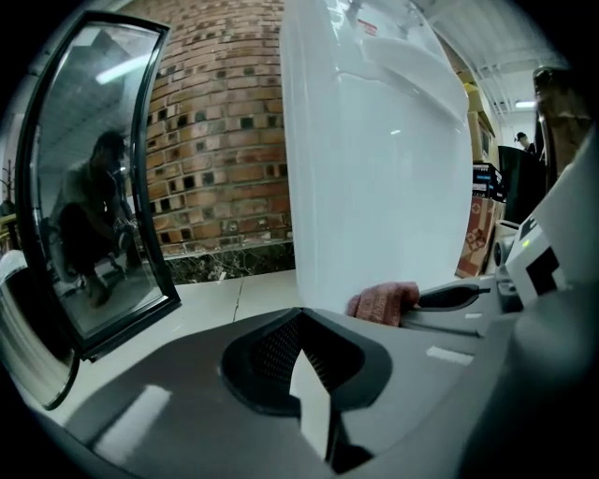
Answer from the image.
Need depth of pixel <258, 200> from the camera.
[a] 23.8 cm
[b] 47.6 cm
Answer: [b] 47.6 cm
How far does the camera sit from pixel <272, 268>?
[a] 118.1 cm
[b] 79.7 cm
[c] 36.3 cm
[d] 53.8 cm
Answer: [d] 53.8 cm
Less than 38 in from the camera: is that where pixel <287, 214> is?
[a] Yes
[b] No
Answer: [a] Yes
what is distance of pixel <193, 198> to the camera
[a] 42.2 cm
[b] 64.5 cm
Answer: [a] 42.2 cm
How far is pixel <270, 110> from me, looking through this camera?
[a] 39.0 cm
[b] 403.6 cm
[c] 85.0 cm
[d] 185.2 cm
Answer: [a] 39.0 cm
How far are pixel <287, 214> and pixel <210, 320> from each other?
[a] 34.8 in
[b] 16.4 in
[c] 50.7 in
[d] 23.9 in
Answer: [b] 16.4 in
